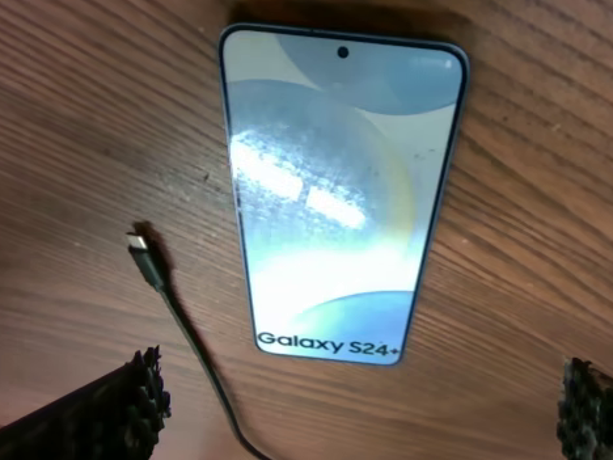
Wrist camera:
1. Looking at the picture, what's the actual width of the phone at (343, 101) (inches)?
It's about 2.9in across.
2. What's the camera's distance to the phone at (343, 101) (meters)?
0.133m or so.
